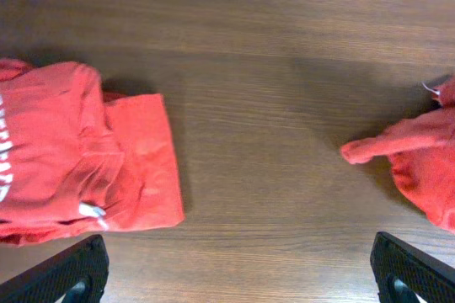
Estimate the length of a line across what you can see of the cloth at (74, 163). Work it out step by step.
True size ≈ 20.8 cm
Edges: (62, 63), (83, 231)
Size in the image = √((83 − 62)² + (231 − 63)²) = 169 px
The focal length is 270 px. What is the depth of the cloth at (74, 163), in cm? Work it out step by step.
Distance from the camera = focal length × true size ÷ size in the image = 270 × 20.8 ÷ 169 = 33.2 cm
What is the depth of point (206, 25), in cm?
40.0
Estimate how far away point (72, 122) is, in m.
0.328
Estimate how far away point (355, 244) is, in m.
0.374
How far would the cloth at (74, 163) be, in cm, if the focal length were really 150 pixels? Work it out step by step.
Distance from the camera = focal length × true size ÷ size in the image = 150 × 20.8 ÷ 169 = 18.5 cm
